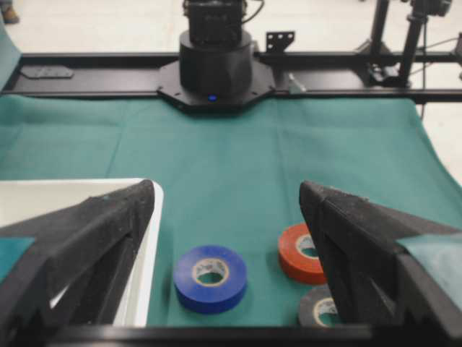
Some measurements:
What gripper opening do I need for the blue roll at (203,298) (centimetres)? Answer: 7.3 centimetres
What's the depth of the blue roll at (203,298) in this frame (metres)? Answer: 0.448 metres
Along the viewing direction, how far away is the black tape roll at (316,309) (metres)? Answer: 0.439 metres
